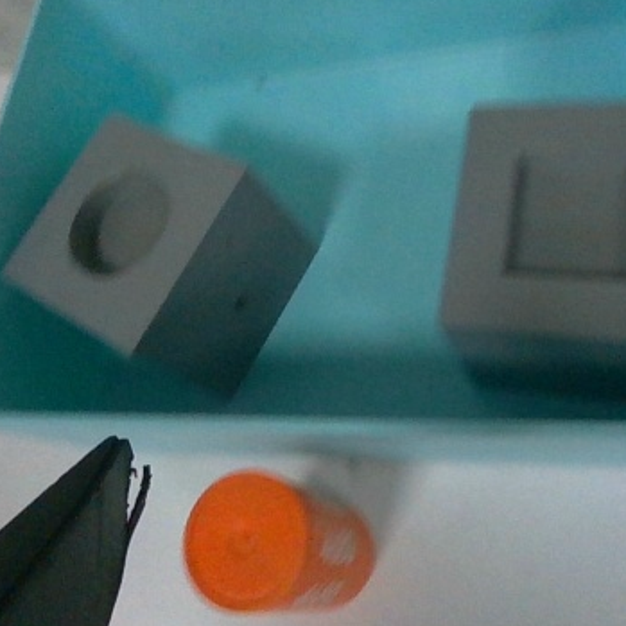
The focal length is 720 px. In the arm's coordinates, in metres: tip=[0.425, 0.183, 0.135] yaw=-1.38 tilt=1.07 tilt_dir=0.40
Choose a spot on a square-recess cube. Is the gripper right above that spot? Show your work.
Square-recess cube: at (591, 264)
Going straight down, the gripper lands at: (534, 593)
Gap right in the picture ≈ 0.037 m
Gap up in the picture ≈ 0.097 m
Picture right, in the arm's axes = (cos(yaw), sin(yaw)) = (cos(-1.38), sin(-1.38)) = (0.190, -0.982)
Picture up, in the arm's axes = (-sin(yaw), cos(yaw)) = (0.982, 0.190)
Move = gap right · picture right + gap up · picture up = 0.037 · (0.190, -0.982) + 0.097 · (0.982, 0.190) = (0.102, -0.018) m
New position = tip + move = (0.425, 0.183) + (0.102, -0.018) = (0.527, 0.165) m
Distance to move = √(0.102² + (-0.018)²) = 0.104 m
Lined up (within 0.02 m)? 0.104 ≥ 0.02, so no
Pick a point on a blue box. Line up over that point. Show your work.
Blue box: at (323, 40)
Going straight down, the gripper lands at: (534, 593)
Gap right in the picture ≈ -0.077 m
Gap up in the picture ≈ 0.277 m
Picture right, in the arm's axes = (cos(yaw), sin(yaw)) = (cos(-1.38), sin(-1.38)) = (0.190, -0.982)
Picture up, in the arm's axes = (-sin(yaw), cos(yaw)) = (0.982, 0.190)
Move = gap right · picture right + gap up · picture up = -0.077 · (0.190, -0.982) + 0.277 · (0.982, 0.190) = (0.257, 0.128) m
New position = tip + move = (0.425, 0.183) + (0.257, 0.128) = (0.682, 0.311) m
Distance to move = √(0.257² + 0.128²) = 0.287 m
Lined up before the move (within 0.02 m)? 0.287 ≥ 0.02, so no
